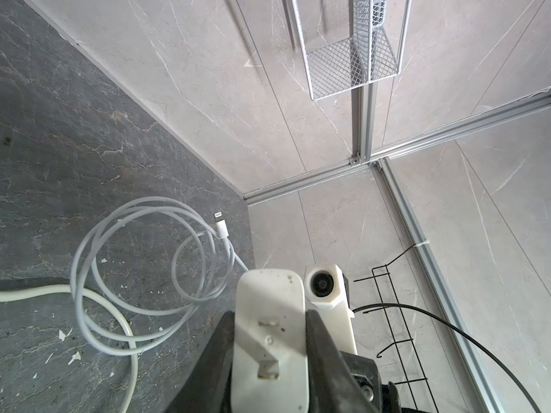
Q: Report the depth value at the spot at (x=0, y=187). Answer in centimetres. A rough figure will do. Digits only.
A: 20
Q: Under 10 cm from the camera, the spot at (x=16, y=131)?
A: no
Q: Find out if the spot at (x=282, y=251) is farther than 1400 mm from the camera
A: no
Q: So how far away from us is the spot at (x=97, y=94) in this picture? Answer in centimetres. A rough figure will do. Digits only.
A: 32
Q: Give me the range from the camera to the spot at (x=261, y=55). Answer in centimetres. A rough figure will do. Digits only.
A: 40
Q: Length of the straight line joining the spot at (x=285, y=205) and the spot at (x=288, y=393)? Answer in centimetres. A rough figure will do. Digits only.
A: 75
